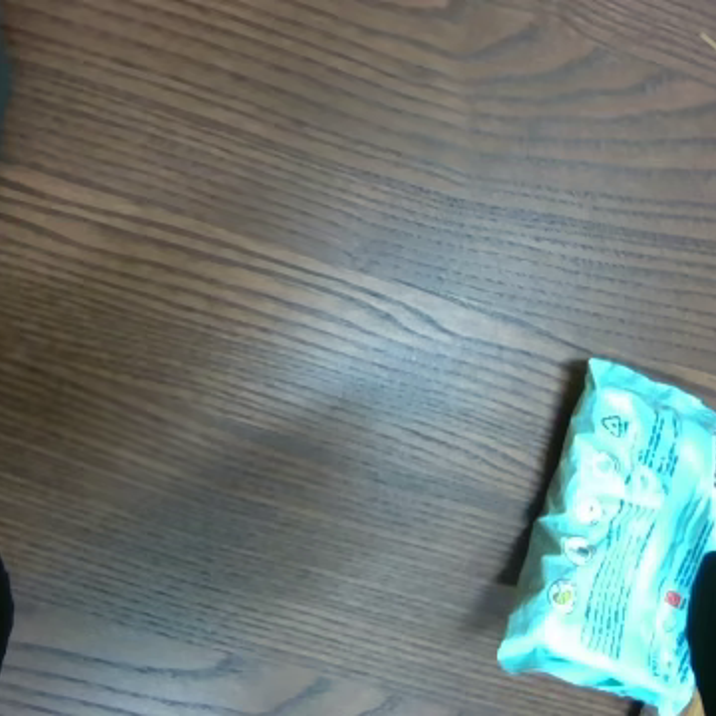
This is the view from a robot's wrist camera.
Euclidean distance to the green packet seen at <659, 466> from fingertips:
197 mm.
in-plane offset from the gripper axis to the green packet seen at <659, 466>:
Right: 123 mm, down: 74 mm.
